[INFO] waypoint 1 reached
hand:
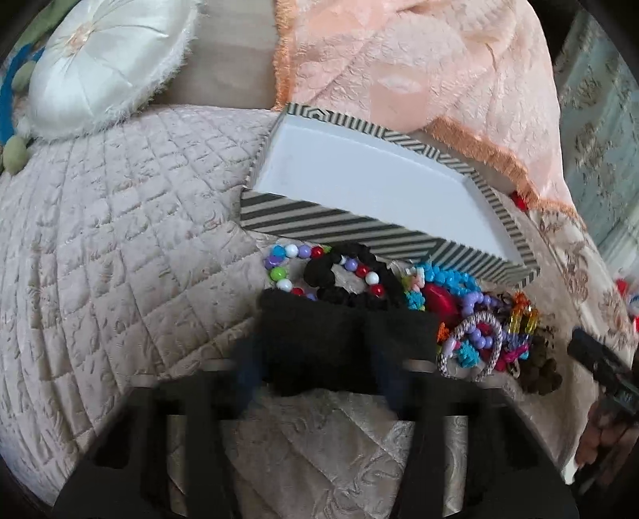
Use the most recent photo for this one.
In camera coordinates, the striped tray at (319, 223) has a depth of 16.3 cm.
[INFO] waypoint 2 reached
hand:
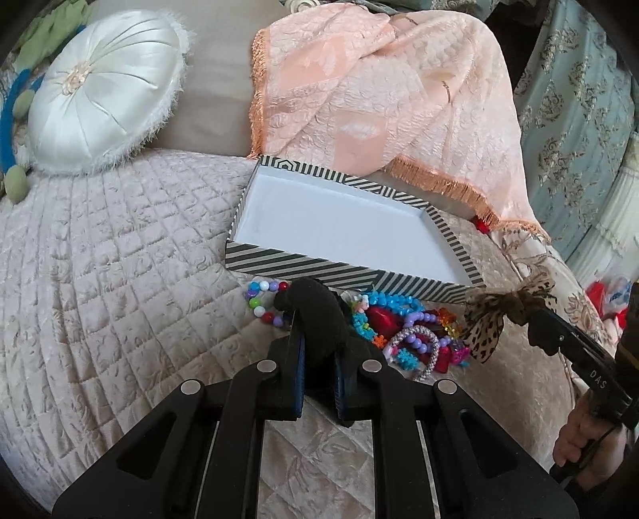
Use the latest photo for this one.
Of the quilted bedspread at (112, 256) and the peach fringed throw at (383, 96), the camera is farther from the peach fringed throw.
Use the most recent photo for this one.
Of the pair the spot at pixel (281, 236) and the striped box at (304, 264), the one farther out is the spot at pixel (281, 236).
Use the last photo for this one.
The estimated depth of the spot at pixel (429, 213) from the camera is 43.3 cm.
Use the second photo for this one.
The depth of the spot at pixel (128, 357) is 13.1 cm.
